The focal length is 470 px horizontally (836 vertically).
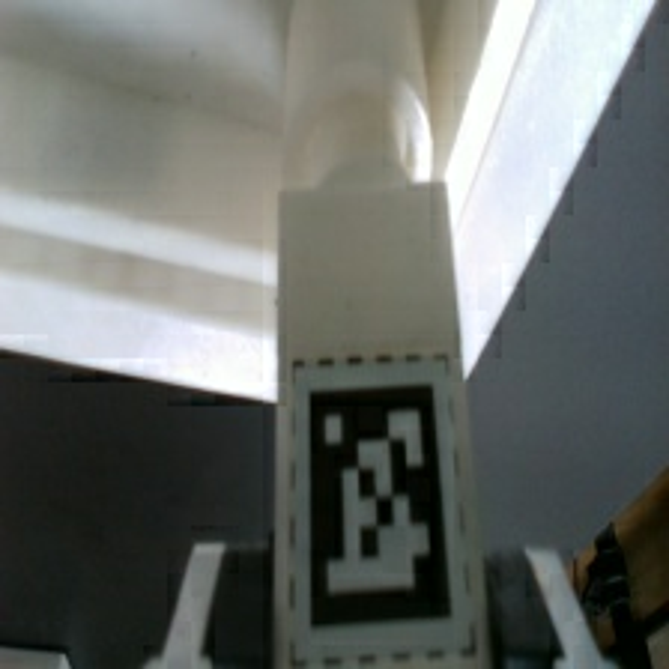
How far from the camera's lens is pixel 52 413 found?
0.656ft

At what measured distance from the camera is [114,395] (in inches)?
7.66

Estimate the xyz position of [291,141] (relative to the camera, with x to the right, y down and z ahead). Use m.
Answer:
(-0.009, -0.021, 0.092)

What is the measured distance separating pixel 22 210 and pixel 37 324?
2.3 centimetres

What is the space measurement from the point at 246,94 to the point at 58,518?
0.19m

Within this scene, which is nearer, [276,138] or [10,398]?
[276,138]

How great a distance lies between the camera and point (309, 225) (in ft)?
0.26

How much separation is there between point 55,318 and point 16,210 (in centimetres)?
2.0

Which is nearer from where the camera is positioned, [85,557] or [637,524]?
[85,557]

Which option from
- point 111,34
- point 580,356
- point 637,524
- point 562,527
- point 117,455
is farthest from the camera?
point 637,524

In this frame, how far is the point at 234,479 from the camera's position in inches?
9.08

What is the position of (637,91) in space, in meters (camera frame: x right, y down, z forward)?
(0.084, -0.038, 0.134)

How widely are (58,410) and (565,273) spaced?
0.20m

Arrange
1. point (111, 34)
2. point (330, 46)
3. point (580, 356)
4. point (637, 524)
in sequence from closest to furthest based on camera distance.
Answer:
point (330, 46), point (111, 34), point (580, 356), point (637, 524)

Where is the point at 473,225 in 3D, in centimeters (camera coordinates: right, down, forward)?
(3.3, -1.4, 11.5)

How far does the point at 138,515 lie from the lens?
0.24 metres

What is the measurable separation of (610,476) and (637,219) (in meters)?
0.11

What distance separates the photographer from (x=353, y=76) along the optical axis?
87 mm

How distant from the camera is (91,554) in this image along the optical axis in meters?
0.27

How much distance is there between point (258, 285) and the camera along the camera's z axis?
12.7 cm

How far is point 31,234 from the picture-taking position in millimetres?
116

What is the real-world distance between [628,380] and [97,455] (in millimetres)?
234
